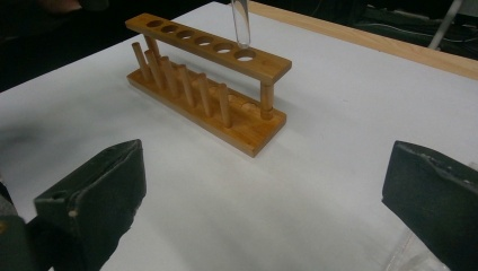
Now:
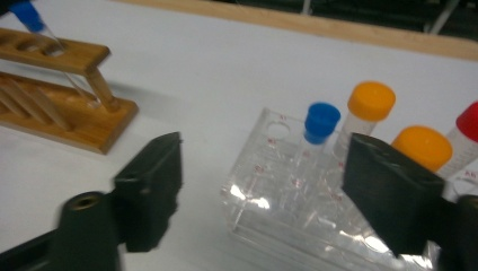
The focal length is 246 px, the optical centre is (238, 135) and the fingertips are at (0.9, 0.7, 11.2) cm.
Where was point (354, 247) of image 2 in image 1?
out of view
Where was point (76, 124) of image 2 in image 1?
[233, 122]
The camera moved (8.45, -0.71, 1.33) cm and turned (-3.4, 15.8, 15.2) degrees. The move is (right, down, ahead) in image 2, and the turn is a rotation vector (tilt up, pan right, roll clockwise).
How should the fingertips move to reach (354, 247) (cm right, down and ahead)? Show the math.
Same point in image 1: out of view, so can't triangulate
Depth by eye ≈ 12.9 cm
Right of the camera = (x - centre x) * depth / focal length = (354 - 238) * 12.9 / 246 = 6.1 cm
Down from the camera = (y - centre y) * depth / focal length = (247 - 135) * 12.9 / 246 = 5.9 cm
Offset = (right, down, depth) - fingertips = (6.1, 5.9, 12.9) - (0.9, 0.7, 11.2) = (5.2, 5.2, 1.7) cm
Between the fingers? no
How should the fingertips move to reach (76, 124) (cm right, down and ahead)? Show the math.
Same point in image 1: (233, 122)
Lens distortion: small
Corrected for the turn = (233, 122) rotated by (3.4, -15.8, -15.2) degrees = (158, 118)
Disparity in x = 158 - 76 = 82 px
Pixels from centre = 158 - 238 = -80 px
Depth = (focal length * move right - pixels from centre * move ahead) / disparity = (246 * 8.45 - (-80) * 1.33) / 82 = (2078.7 - (-106.4)) / 82 = 2185.1 / 82 = 26.6 cm
Right of the camera ≈ -17.7 cm
Down from the camera ≈ -1.1 cm
Offset = (right, down, depth) - fingertips = (-17.7, -1.1, 26.6) - (0.9, 0.7, 11.2) = (-18.6, -1.8, 15.4) cm
Between the fingers? no
